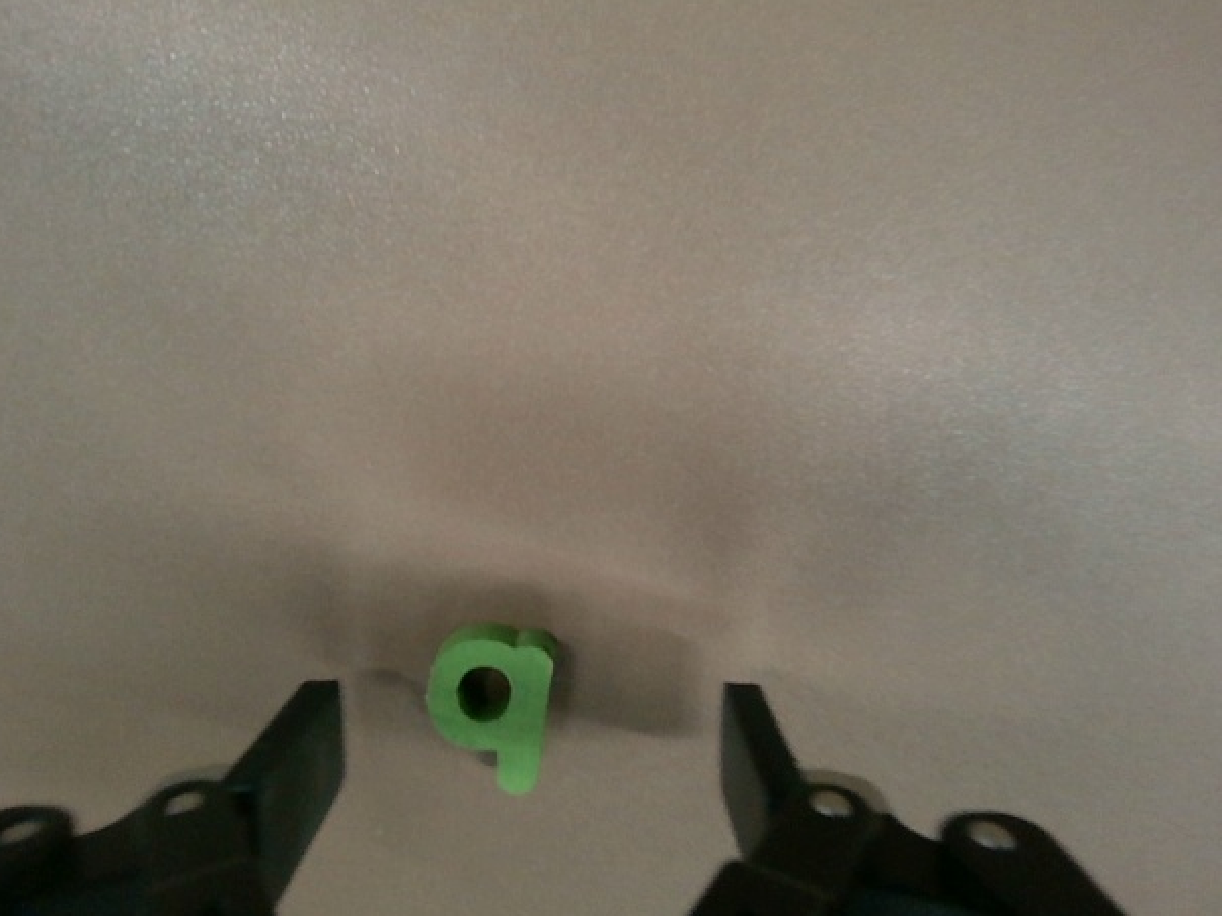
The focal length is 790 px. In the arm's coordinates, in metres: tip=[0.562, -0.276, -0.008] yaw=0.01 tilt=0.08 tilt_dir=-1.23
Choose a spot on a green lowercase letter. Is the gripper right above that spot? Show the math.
Green lowercase letter: pixel (493, 698)
Spot straight below the gripper: (530, 739)
Error right in the image ≈ -0.007 m
Error up in the image ≈ 0.010 m
Image right, in the arm's axes = (cos(yaw), sin(yaw)) = (cos(0.01), sin(0.01)) = (1.000, 0.010)
Image up, in the arm's axes = (-sin(yaw), cos(yaw)) = (-0.010, 1.000)
Move = error right * image right + error up * image up = -0.007 * (1.000, 0.010) + 0.010 * (-0.010, 1.000) = (-0.007, 0.010) m
New position = tip + move = (0.562, -0.276) + (-0.007, 0.010) = (0.555, -0.266) m
Distance to move = sqrt((-0.007)^2 + 0.010^2) = 0.012 m
Lined up (within 0.02 m)? 0.012 < 0.02, so yes
